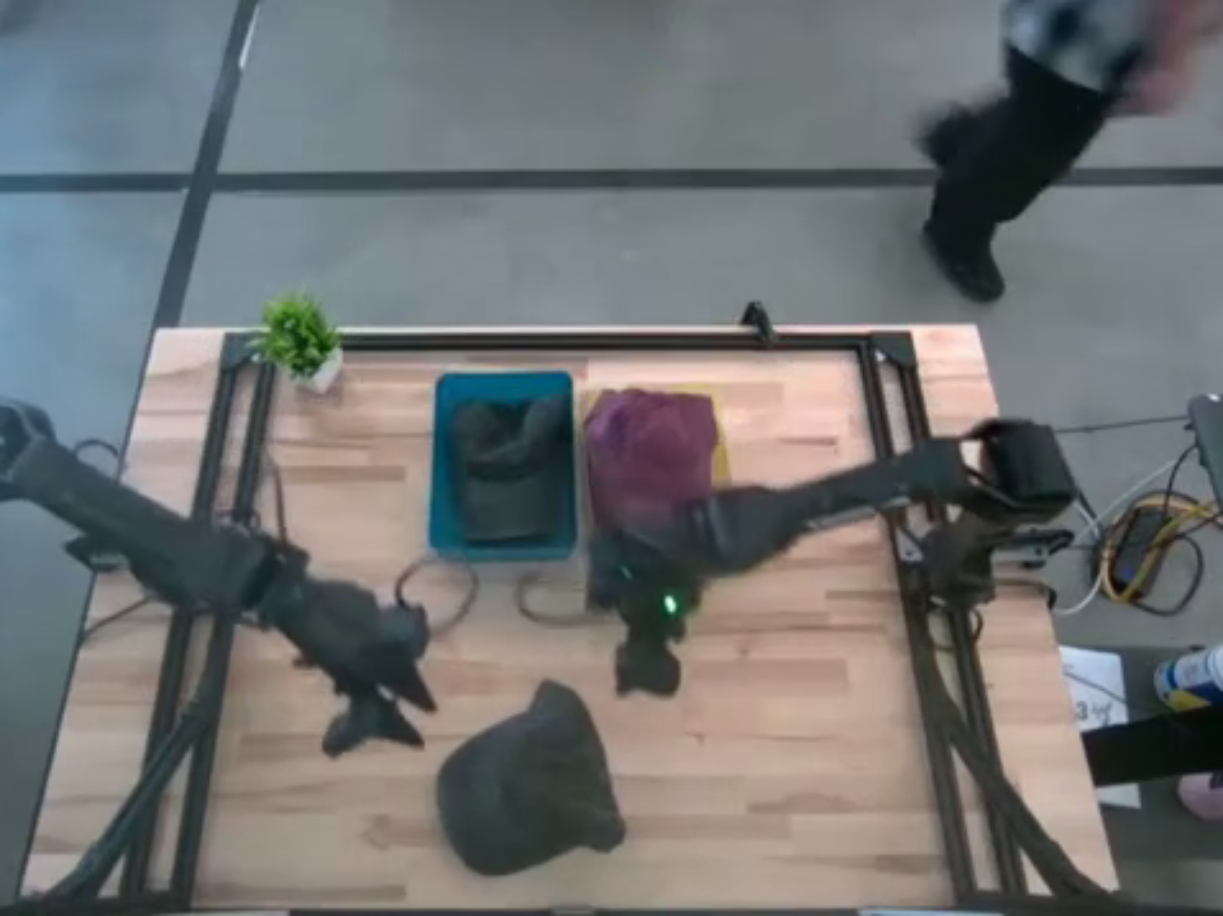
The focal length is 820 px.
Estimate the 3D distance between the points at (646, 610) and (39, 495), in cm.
56.3
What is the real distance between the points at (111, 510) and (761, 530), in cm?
56.6
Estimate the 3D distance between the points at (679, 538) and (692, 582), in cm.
6.0
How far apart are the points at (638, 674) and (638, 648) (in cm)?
2.6
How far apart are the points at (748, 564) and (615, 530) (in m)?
0.125
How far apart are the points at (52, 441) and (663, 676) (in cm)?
58.4
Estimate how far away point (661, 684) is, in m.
0.783
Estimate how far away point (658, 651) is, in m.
0.806
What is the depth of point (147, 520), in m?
0.710
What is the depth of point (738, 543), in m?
0.731
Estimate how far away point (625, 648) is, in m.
0.801
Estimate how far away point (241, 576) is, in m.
0.727
